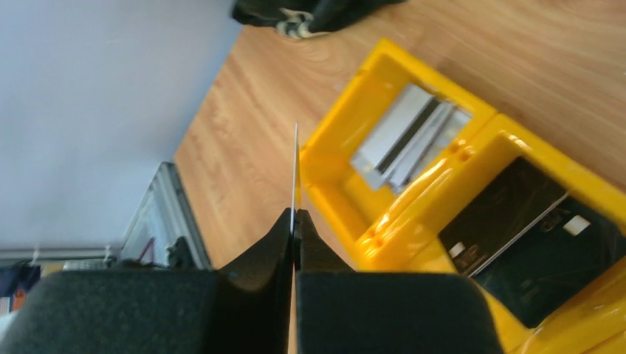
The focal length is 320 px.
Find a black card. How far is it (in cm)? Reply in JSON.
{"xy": [520, 195], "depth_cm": 22.6}
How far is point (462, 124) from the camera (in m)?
0.268
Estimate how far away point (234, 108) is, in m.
0.557
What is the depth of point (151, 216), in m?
0.721
